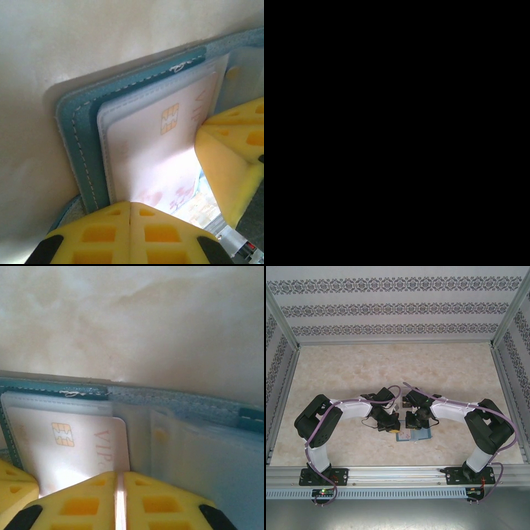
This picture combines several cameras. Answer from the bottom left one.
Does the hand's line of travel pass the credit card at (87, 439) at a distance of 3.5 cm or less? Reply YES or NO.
YES

